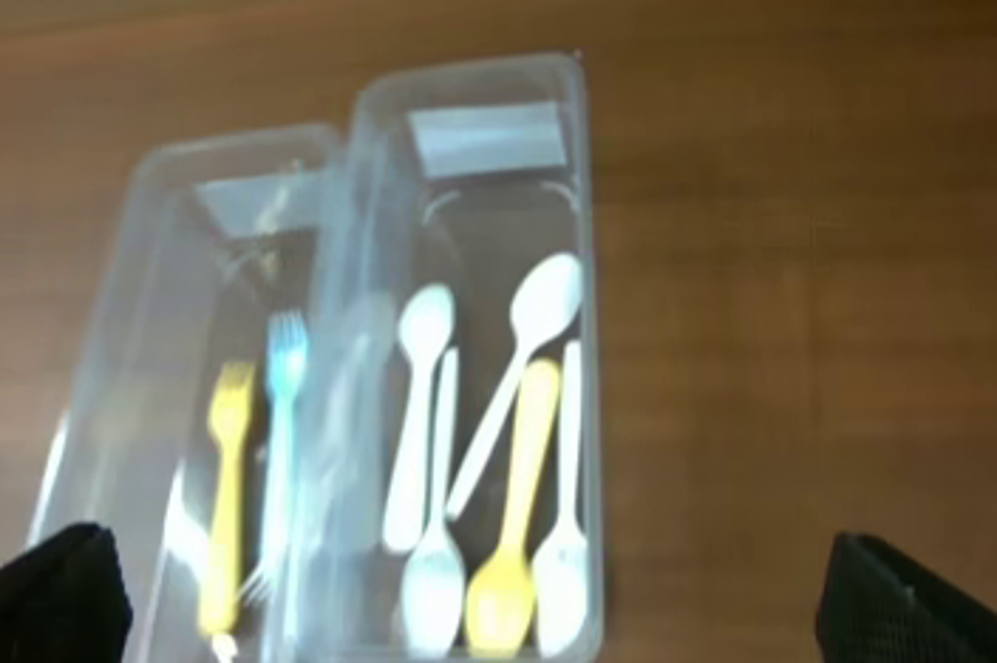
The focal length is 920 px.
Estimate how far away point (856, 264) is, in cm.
51.5
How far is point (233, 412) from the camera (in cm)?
55.1
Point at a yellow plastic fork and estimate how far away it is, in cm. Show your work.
Pixel: (230, 409)
Opposite edges: (215, 633), (233, 365)
Apparent size = √((233 − 215)² + (633 − 365)²) = 269 px
Real size ≈ 15.6 cm
Distance = focal length × real size / apparent size = 920 × 15.6 / 269 = 53.4 cm
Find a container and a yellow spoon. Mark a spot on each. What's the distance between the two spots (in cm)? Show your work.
Container: pixel (293, 219), depth ≈ 59.3 cm
Yellow spoon: pixel (499, 593), depth ≈ 44.8 cm
Offset across the image ≈ 22.5 cm
Depth offset = 59.3 − 44.8 = 14.5 cm
Total distance = √(offset across the image² + depth offset²) = √(22.5² + 14.5²) = 26.8 cm
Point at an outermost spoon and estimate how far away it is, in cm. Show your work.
Pixel: (437, 568)
Opposite edges: (425, 654), (458, 358)
Apparent size = √((458 − 425)² + (654 − 358)²) = 298 px
Real size ≈ 15.8 cm
Distance = focal length × real size / apparent size = 920 × 15.8 / 298 = 48.8 cm
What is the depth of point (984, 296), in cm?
48.8
